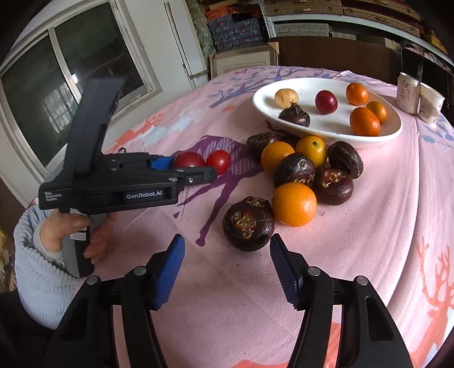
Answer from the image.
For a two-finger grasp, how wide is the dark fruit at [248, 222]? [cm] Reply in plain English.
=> Maybe 4.0 cm.
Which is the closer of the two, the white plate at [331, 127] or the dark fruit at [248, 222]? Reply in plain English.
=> The nearer one is the dark fruit.
